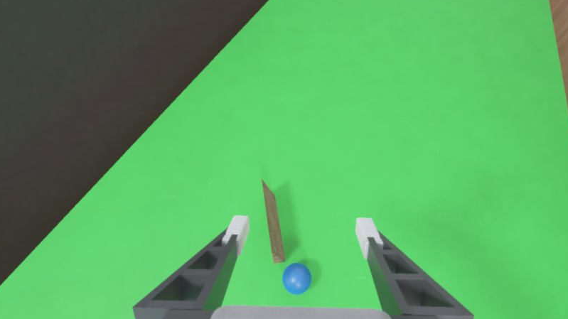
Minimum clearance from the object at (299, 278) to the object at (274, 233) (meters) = 0.012 m
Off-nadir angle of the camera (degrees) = 34°
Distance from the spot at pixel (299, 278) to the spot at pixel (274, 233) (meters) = 0.068 m
